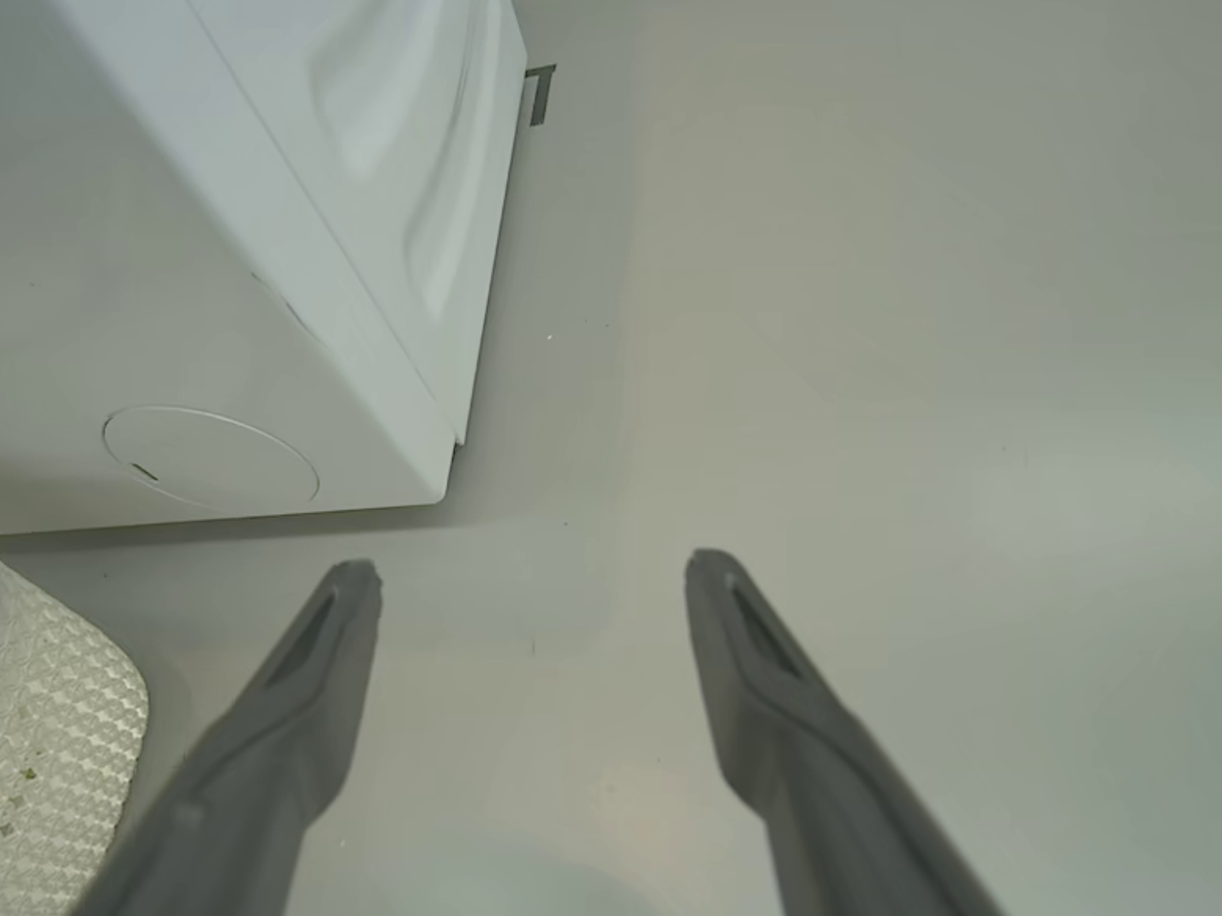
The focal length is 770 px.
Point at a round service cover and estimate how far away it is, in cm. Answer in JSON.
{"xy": [212, 457], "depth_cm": 39.7}
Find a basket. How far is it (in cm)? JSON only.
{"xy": [49, 714], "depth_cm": 36.0}
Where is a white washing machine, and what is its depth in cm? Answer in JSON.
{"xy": [159, 231], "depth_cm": 26.2}
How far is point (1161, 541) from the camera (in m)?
0.336
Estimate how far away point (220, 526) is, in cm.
49.2
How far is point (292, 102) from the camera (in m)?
0.305
